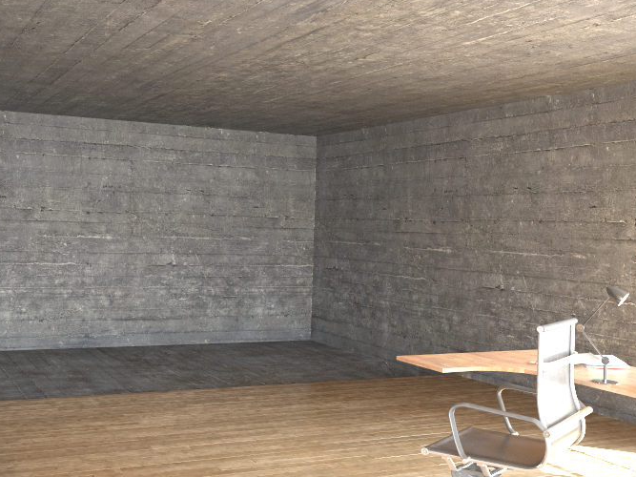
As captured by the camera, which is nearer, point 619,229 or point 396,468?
point 396,468

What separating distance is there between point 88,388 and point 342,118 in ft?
12.5

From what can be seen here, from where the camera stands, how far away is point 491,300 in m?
7.71

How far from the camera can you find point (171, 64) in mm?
6072

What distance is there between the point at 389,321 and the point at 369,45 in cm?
445

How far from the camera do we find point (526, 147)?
732 cm

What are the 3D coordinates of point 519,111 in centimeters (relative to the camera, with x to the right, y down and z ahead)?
(176, -112, 741)

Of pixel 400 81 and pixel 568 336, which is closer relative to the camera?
pixel 568 336

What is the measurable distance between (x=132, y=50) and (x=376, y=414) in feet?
10.3

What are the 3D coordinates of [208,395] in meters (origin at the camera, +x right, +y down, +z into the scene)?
(-0.87, 1.24, 6.70)

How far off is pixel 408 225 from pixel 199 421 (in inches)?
149

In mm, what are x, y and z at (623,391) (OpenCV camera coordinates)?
(1232, 616, 3499)

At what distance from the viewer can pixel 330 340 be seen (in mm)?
10332

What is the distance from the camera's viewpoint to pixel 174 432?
216 inches

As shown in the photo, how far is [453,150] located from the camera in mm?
8226

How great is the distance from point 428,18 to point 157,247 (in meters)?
5.93

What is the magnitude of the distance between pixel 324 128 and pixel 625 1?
5.83 m

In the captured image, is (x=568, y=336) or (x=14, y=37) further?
(x=14, y=37)

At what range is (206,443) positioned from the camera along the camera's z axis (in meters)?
5.25

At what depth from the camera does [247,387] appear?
23.2 ft

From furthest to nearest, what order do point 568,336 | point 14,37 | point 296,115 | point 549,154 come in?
1. point 296,115
2. point 549,154
3. point 14,37
4. point 568,336

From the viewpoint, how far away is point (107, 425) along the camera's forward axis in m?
5.58

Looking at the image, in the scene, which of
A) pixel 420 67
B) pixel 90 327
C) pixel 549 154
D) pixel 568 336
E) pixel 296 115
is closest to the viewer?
pixel 568 336
